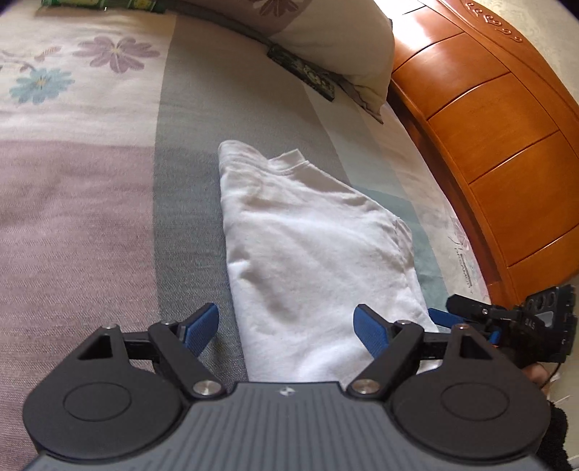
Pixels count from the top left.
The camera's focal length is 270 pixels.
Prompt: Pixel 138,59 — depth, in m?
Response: Roughly 0.221 m from the viewpoint.

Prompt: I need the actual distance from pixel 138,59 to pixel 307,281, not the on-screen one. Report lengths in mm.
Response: Roughly 305 mm.

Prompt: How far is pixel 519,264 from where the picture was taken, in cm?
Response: Pixel 519,264 sits about 50.2 cm away.

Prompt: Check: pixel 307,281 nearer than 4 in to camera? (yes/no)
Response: no

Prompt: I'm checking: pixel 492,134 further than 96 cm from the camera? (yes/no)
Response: no

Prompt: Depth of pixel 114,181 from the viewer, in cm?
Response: 15.1 cm, roughly.

